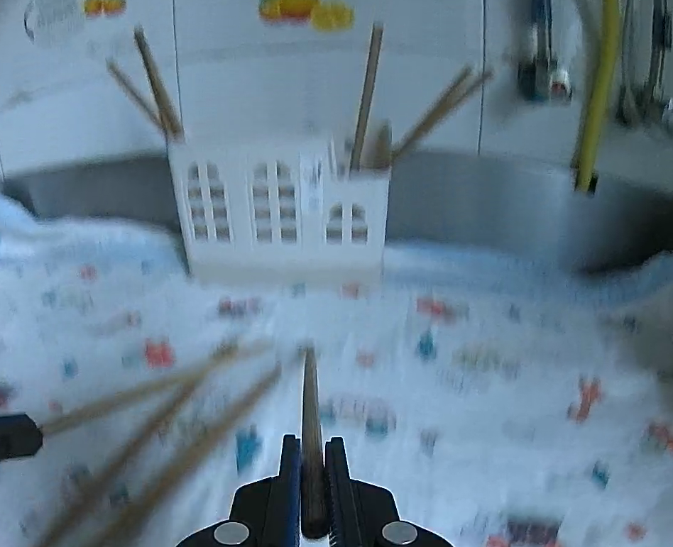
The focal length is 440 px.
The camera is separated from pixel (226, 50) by 42.1 cm.
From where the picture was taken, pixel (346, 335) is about 33.3 cm away.
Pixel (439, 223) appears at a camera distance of 45.6 cm.
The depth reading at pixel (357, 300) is 38.1 cm.
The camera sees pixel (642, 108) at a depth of 34.8 cm.
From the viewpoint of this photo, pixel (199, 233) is 38.8 cm away.
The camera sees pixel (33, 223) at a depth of 48.9 cm.
